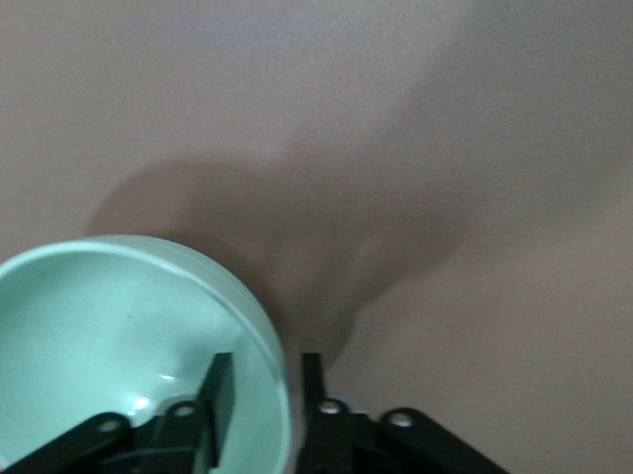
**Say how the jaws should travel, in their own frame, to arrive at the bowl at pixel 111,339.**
7.3 cm left, 0.4 cm up, 2.5 cm forward

